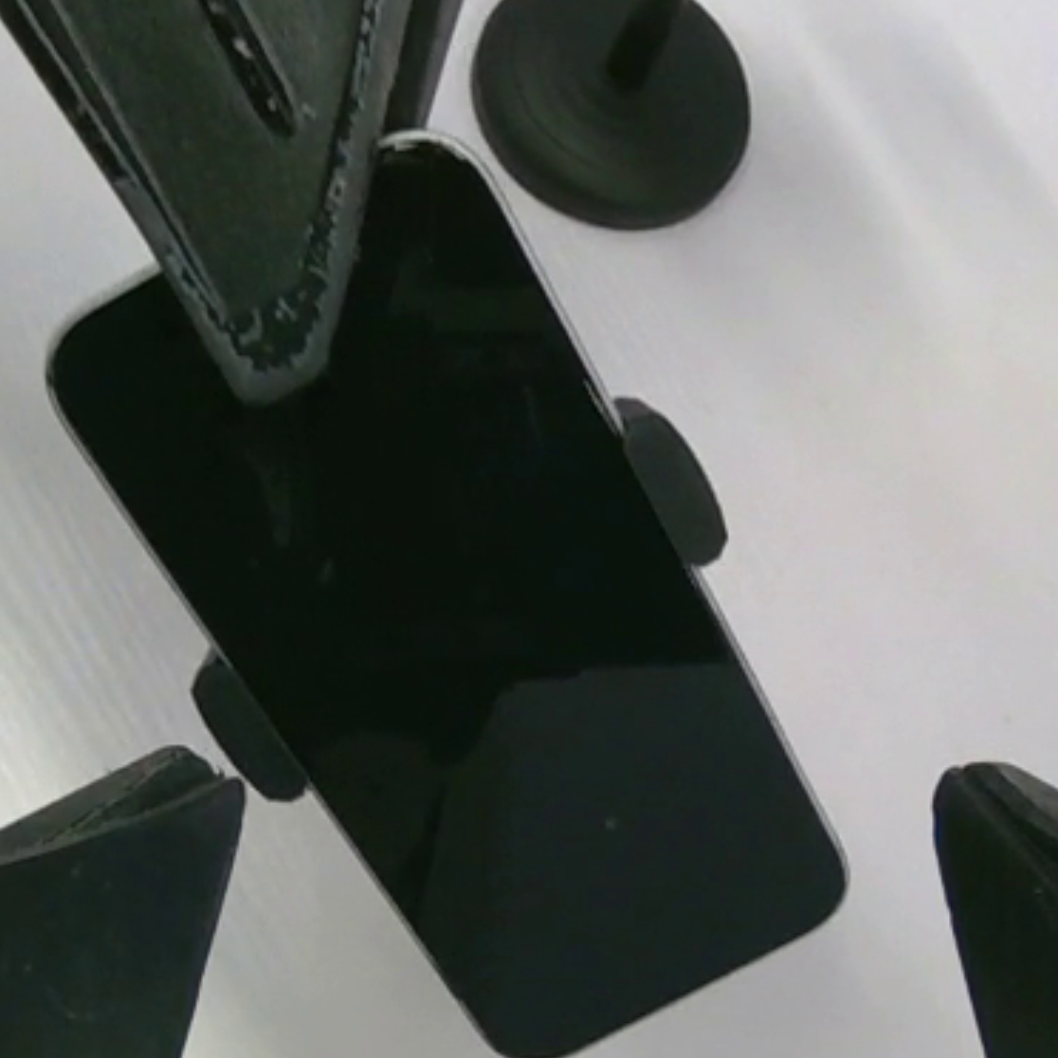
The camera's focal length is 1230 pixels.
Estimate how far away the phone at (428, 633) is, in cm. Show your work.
Actual size ≈ 6.8 cm
Opposite edges: (270, 724), (650, 506)
Size in pixels = √((650 - 270)² + (724 - 506)²) = 438 px
Depth = focal length · actual size / size in pixels = 1230 · 6.8 / 438 = 19.1 cm
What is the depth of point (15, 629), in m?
0.39
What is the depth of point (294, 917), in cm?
38.9
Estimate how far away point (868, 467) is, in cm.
48.5
